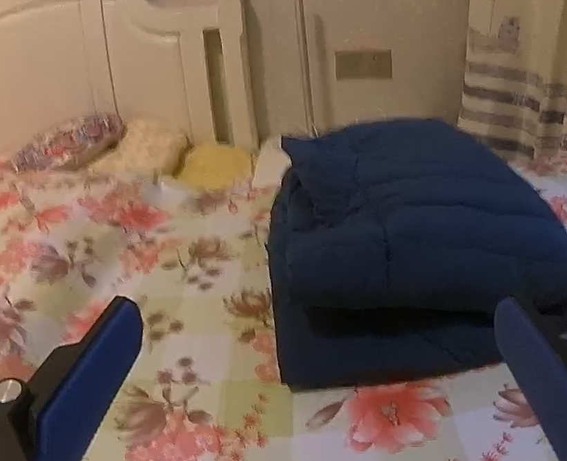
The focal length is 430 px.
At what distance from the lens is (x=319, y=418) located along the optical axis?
0.285 metres

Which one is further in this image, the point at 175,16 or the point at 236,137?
the point at 236,137

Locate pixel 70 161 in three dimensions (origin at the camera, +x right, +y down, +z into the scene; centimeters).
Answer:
(-52.9, -15.4, 94.8)

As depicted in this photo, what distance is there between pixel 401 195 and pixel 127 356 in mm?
264

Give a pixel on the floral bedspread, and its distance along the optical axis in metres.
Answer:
(208, 415), 0.296 metres

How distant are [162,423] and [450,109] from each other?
4.219 feet

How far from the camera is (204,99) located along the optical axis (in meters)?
1.236

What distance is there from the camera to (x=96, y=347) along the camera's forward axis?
0.299 feet

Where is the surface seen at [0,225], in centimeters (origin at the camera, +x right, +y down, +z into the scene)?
(-37.9, 0.6, 47.8)

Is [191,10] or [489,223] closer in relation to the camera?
[489,223]

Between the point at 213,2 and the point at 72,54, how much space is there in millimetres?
490

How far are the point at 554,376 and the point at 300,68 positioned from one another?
1.263 m

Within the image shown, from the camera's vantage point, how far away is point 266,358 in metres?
0.346

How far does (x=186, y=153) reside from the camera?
4.085ft

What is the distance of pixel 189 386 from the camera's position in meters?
0.324

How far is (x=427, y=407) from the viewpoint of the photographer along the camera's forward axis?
278 millimetres

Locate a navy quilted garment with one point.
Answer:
(419, 235)

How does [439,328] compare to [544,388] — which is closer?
[544,388]

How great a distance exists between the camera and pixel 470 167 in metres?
0.364
